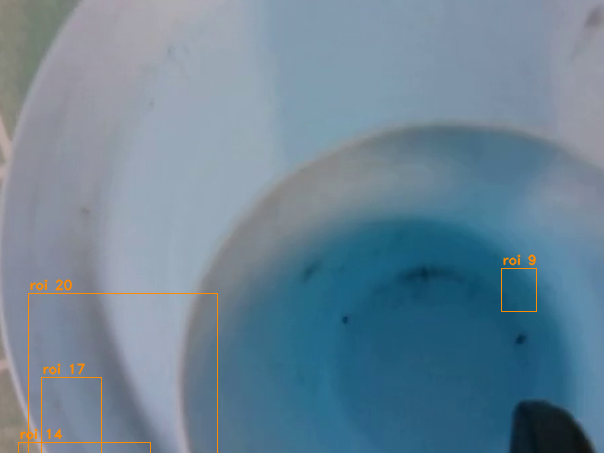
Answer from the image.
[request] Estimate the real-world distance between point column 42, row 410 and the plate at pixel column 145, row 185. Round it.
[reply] Around 6 cm.
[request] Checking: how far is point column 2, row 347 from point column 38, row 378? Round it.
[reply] I'd say 2 cm.
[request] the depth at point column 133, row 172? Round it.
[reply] I'd estimate 22 cm.
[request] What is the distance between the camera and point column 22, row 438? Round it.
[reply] Depth: 22 cm.
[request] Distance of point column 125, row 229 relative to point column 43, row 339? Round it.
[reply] 4 cm or so.
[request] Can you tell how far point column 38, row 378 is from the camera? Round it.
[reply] Looks like 21 cm.
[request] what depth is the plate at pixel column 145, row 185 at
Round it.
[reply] I'd estimate 22 cm.
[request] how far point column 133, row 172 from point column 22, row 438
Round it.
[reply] That's roughly 8 cm.
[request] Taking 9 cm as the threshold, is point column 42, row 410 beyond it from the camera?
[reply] Yes.
